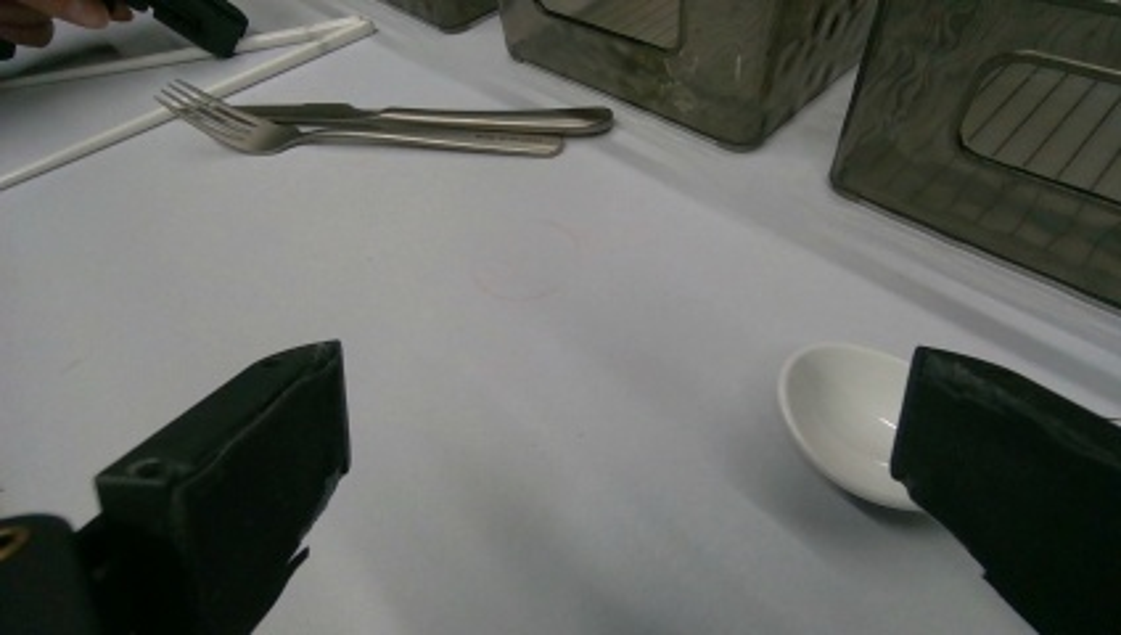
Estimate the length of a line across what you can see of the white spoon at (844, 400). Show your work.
Real size ≈ 3.7 cm
Edges: (839, 345), (853, 493)
Apparent size = √((853 − 839)² + (493 − 345)²) = 149 px
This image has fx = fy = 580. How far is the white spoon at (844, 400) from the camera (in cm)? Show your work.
Distance from the camera = focal length × real size ÷ apparent size = 580 × 3.7 ÷ 149 = 14.4 cm
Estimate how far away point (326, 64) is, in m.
0.321
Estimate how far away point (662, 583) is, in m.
0.133
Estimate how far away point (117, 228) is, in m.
0.248
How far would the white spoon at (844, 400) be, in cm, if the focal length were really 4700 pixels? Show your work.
Distance from the camera = focal length × real size ÷ apparent size = 4700 × 3.7 ÷ 149 = 116.7 cm
